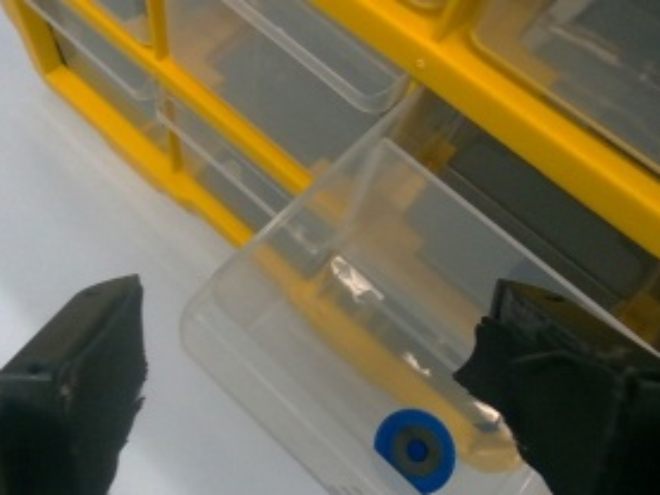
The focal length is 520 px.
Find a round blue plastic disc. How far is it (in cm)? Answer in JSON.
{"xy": [415, 443], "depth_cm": 18.2}
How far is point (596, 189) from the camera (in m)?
0.13
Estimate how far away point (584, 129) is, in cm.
12.6
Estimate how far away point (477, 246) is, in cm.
16.9
